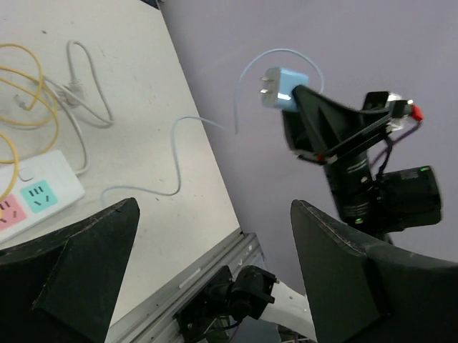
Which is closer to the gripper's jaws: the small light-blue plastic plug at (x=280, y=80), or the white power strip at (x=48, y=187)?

The small light-blue plastic plug

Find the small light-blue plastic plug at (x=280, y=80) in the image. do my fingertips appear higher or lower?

Lower

